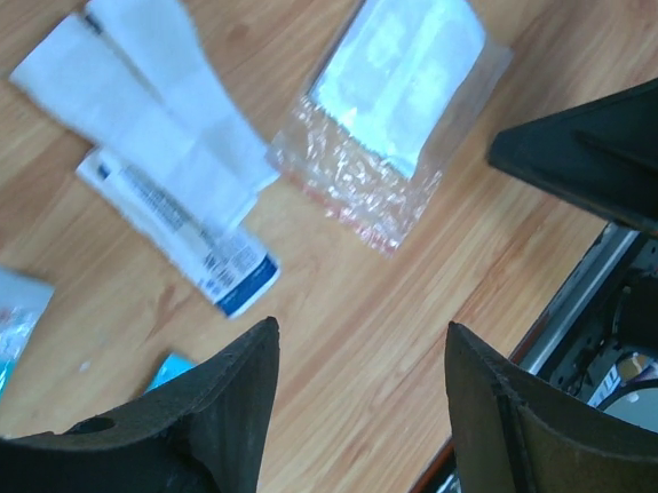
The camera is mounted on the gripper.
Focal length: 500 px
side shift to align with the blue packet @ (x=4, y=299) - left 119 mm
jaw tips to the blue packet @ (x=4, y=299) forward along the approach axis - 15 mm
